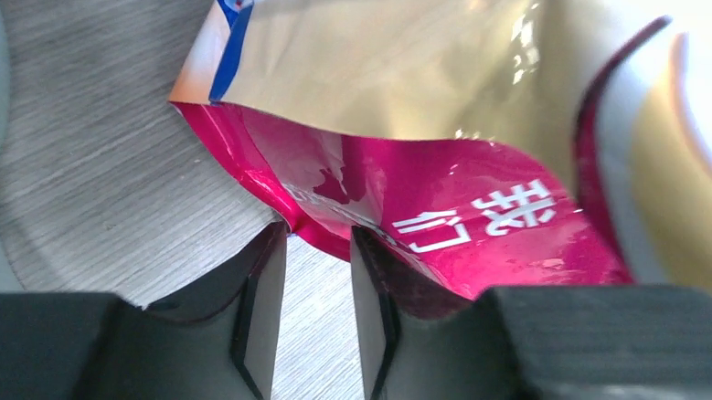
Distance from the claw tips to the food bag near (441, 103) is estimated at 91 mm.
